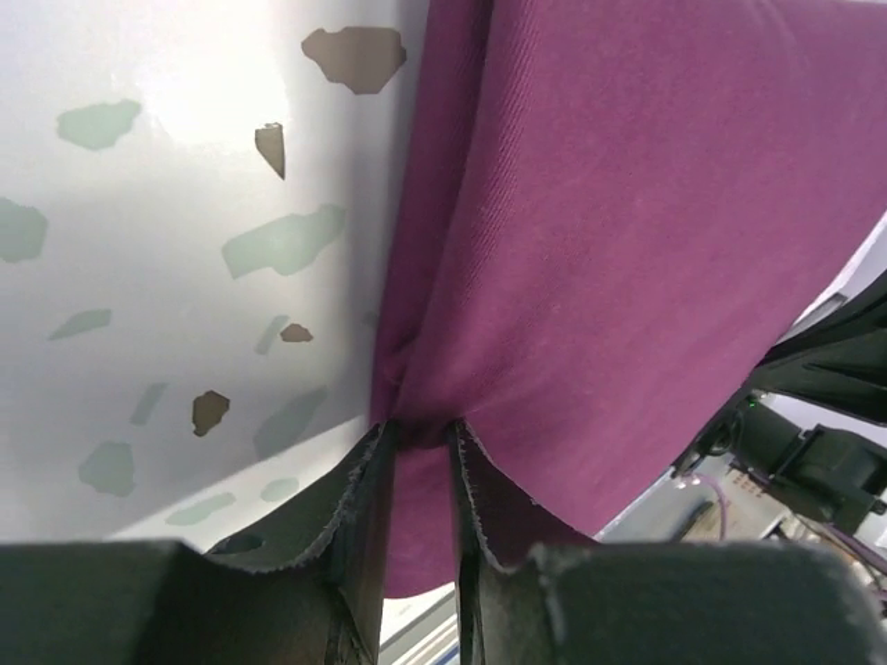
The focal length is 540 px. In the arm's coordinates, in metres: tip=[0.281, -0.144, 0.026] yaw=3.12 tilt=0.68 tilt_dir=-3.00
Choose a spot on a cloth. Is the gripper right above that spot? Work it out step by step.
Cloth: pixel (642, 180)
Going straight down, the gripper lands at: (420, 424)
Gap right in the image ≈ 0.065 m
Gap up in the image ≈ 0.056 m
Image right, in the arm's axes = (cos(yaw), sin(yaw)) = (cos(3.12), sin(3.12)) = (-1.000, 0.022)
Image up, in the arm's axes = (-sin(yaw), cos(yaw)) = (-0.022, -1.000)
Move = gap right × image right + gap up × image up = 0.065 × (-1.000, 0.022) + 0.056 × (-0.022, -1.000) = (-0.066, -0.055) m
New position = tip + move = (0.281, -0.144) + (-0.066, -0.055) = (0.215, -0.199) m
Distance to move = √((-0.066)² + (-0.055)²) = 0.086 m
Lined up (within 0.02 m)? 0.086 ≥ 0.02, so no
